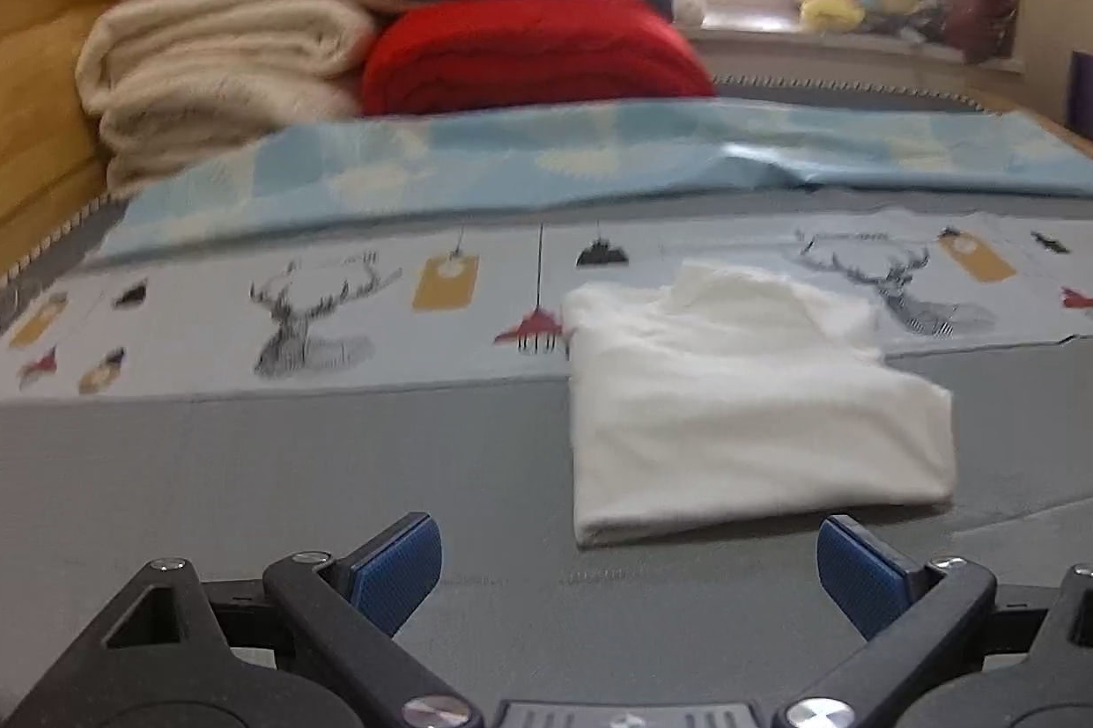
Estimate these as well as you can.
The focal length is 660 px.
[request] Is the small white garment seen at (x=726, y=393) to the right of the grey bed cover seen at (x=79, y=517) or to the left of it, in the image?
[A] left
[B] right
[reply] B
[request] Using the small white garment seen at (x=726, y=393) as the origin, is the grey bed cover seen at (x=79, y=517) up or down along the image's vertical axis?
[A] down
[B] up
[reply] A
